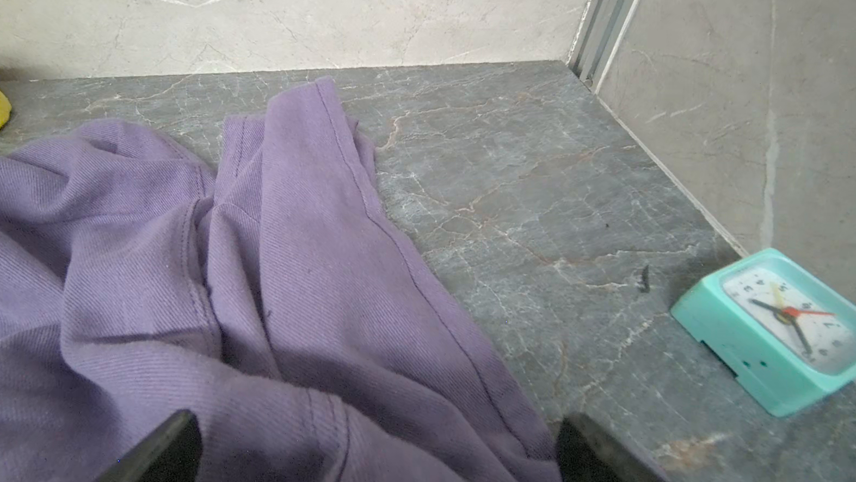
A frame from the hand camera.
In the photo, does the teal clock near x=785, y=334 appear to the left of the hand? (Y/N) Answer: N
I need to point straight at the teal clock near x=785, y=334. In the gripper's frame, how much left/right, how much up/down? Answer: right by 7.3 inches / down by 1.3 inches
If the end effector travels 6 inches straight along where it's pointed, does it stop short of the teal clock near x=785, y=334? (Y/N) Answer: N
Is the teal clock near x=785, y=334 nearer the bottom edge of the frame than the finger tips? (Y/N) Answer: N
